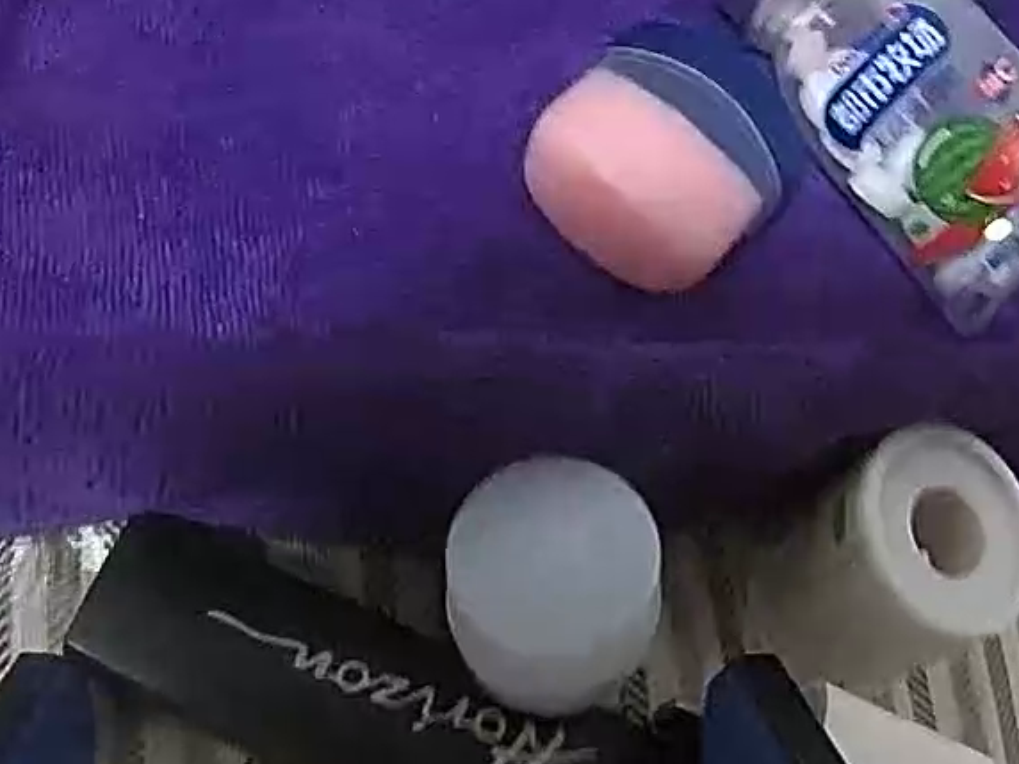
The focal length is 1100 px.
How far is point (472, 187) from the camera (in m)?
0.16
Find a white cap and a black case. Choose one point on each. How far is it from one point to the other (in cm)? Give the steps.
White cap: pixel (554, 592), depth ≈ 10.8 cm
Black case: pixel (399, 722), depth ≈ 11.6 cm
Difference in the image plane ≈ 2.2 cm
Depth difference = 11.6 − 10.8 = 0.8 cm
Straight-line distance = √(difference in the image plane² + depth difference²) = √(2.2² + 0.8²) = 2.3 cm
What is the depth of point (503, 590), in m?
0.11
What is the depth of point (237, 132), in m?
0.16
